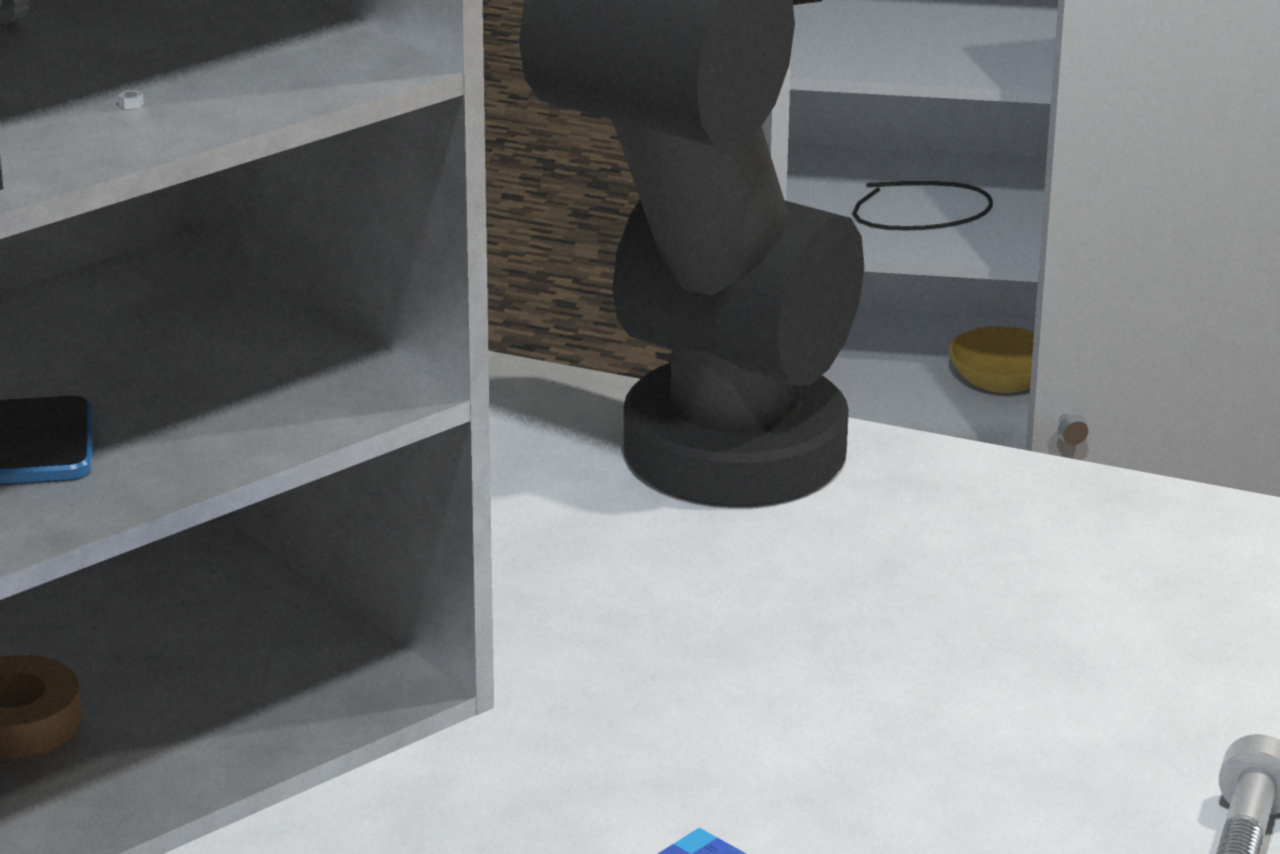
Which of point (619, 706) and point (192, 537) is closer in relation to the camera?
point (619, 706)

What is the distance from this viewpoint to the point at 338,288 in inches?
66.44

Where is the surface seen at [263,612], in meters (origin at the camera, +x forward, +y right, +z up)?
(1.776, -0.201, -0.099)

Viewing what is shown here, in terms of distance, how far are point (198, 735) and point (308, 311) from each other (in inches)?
8.76

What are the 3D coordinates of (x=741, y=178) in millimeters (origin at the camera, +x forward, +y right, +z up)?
(1789, 54, 133)

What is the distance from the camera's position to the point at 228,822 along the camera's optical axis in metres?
1.626

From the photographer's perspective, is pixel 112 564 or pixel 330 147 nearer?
pixel 330 147

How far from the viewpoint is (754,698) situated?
1.727m

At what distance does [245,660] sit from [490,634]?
0.136m

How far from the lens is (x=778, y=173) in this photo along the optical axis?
271.3cm

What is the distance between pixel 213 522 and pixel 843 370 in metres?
1.432

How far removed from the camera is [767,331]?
1.838 metres

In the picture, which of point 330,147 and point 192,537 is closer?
point 330,147

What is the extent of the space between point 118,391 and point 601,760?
0.995 ft

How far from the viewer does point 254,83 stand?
1.526 m

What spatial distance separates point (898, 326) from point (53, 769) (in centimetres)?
176.1

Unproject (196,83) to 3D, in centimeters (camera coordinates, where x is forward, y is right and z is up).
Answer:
(152.6, -20.3, 15.7)

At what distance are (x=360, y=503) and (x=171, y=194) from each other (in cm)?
19.5

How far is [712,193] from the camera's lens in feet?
5.858

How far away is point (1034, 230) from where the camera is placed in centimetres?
309.0

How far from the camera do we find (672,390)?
1924mm
